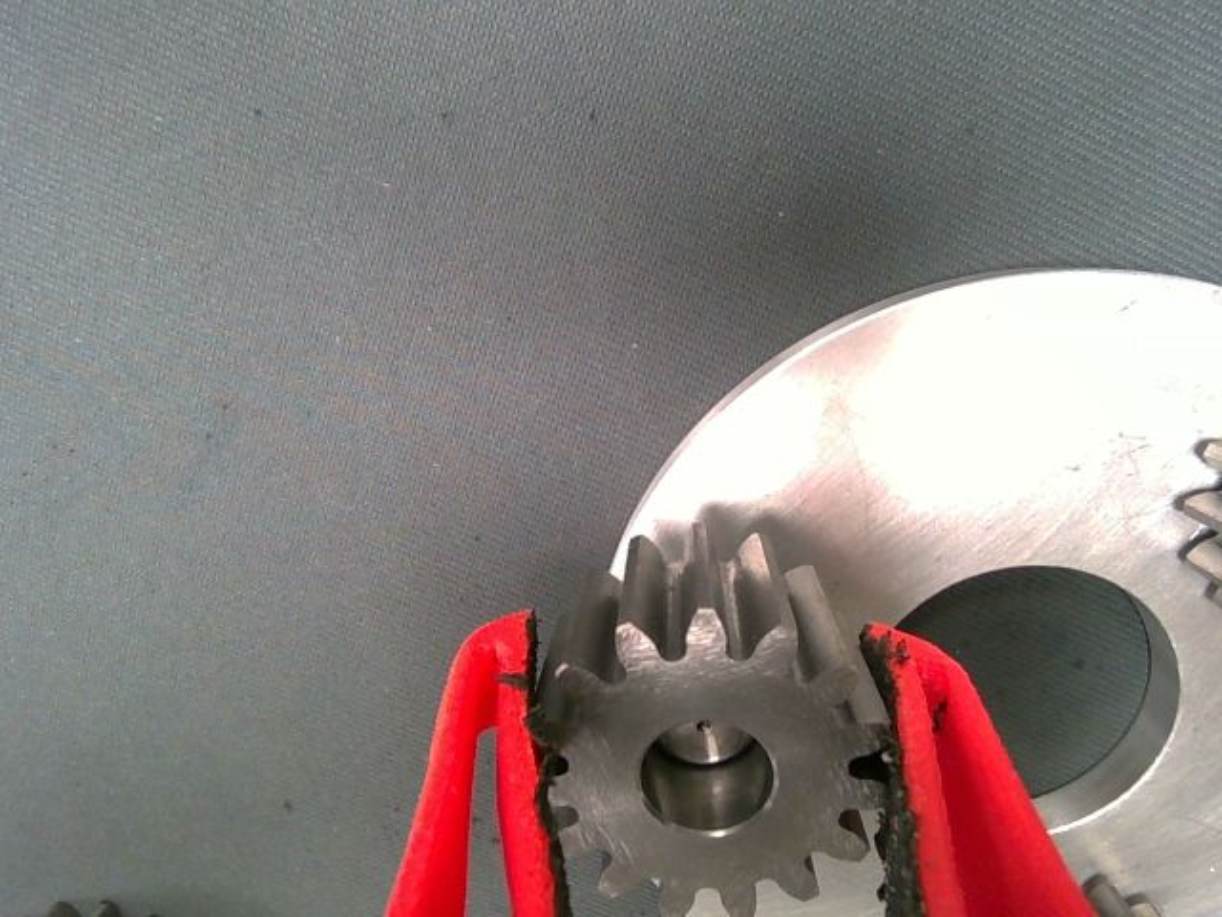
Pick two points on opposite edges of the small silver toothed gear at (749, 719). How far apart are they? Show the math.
Physical size ≈ 3.7 cm
Opposite edges: (543, 729), (884, 713)
Size in the image = sqrt((884 - 543)^2 + (729 - 713)^2) = 341 px
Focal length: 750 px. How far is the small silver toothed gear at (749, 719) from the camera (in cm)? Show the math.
Distance from the camera = focal length * physical size / size in the image = 750 * 3.7 / 341 = 8.1 cm
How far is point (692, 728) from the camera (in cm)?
9.1
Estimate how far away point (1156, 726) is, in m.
0.124
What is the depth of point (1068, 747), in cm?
13.0
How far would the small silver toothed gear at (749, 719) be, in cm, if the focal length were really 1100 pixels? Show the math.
Distance from the camera = focal length * physical size / size in the image = 1100 * 3.7 / 341 = 11.9 cm
